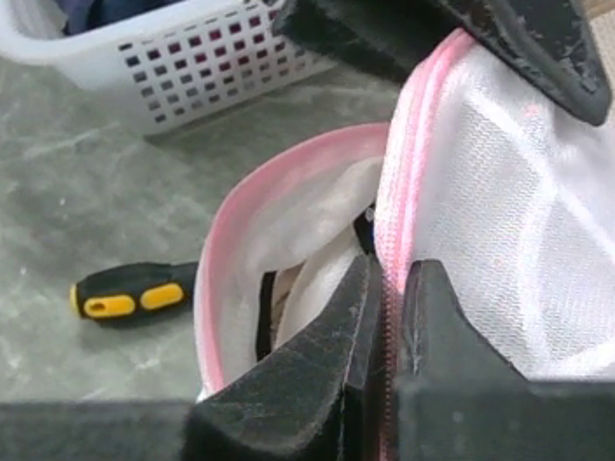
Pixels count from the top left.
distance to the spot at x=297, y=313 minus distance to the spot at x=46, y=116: -9 inches.
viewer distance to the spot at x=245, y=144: 17 inches.
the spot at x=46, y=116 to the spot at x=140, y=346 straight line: 7 inches.
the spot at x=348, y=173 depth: 11 inches.
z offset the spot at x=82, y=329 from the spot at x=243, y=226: 5 inches.
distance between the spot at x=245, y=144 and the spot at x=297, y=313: 8 inches.
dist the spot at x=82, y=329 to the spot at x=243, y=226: 6 inches.
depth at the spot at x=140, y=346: 15 inches.
